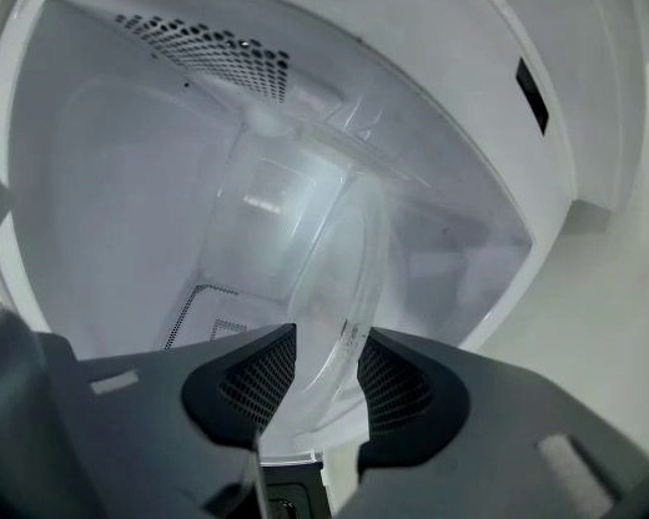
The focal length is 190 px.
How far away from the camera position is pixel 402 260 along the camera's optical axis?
0.138m

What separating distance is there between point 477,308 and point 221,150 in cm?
28.9

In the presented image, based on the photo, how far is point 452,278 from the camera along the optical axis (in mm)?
94

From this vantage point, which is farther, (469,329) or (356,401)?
(356,401)

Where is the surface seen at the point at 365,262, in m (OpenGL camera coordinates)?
(0.042, -0.004, -0.193)

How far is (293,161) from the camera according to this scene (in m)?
0.261

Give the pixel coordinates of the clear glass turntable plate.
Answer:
[301, 251]

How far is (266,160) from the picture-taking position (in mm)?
251

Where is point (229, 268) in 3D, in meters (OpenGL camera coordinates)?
(-0.175, -0.020, -0.326)

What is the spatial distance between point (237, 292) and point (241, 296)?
0.011 meters

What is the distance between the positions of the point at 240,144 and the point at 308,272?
229 mm

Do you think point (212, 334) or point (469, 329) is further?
point (212, 334)

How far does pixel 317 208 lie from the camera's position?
1.003ft

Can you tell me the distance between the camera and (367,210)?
0.676ft

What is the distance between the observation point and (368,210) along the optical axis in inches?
7.99

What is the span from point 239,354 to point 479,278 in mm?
114

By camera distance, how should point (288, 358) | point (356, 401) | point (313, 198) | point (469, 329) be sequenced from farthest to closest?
point (313, 198) → point (356, 401) → point (288, 358) → point (469, 329)

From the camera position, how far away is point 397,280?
13.9 centimetres
